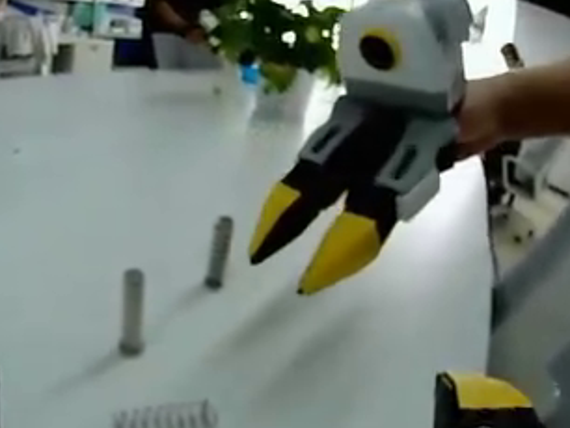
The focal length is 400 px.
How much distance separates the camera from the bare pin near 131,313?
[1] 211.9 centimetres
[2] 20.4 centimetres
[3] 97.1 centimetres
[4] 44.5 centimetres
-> [2]
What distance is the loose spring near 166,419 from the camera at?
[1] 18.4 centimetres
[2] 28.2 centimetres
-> [1]
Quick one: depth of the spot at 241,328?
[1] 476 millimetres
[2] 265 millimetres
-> [2]
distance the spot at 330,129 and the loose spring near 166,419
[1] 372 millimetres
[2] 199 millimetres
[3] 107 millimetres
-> [2]
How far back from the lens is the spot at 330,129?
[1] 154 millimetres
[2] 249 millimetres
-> [2]
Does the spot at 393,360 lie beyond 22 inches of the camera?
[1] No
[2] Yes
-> [1]
